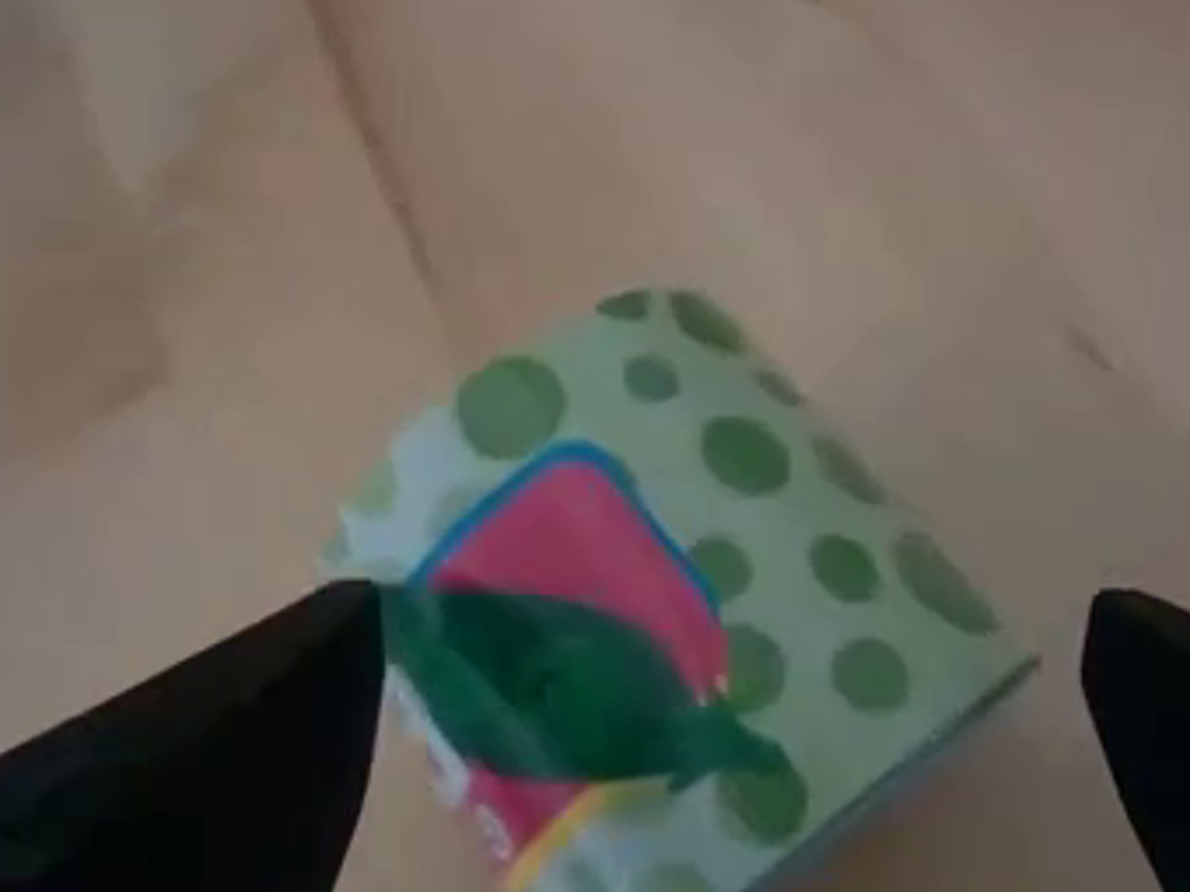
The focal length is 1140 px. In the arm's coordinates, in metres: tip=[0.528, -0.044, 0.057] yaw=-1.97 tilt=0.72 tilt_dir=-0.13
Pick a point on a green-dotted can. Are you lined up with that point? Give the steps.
Green-dotted can: pixel (624, 480)
Where the gripper would land if lowered vertically: (763, 649)
Offset right in the image ~ -0.012 m
Offset up in the image ~ 0.016 m
Image right, in the arm's axes = (cos(yaw), sin(yaw)) = (cos(-1.97), sin(-1.97)) = (-0.389, -0.921)
Image up, in the arm's axes = (-sin(yaw), cos(yaw)) = (0.921, -0.389)
Move = offset right * image right + offset up * image up = -0.012 * (-0.389, -0.921) + 0.016 * (0.921, -0.389) = (0.019, 0.005) m
Target = tip + move = (0.528, -0.044) + (0.019, 0.005) = (0.547, -0.039) m
Distance to move = sqrt(0.019**2 + 0.005**2) = 0.01965 m
Lined up (within 0.02 m)? 0.01965 < 0.02, so yes
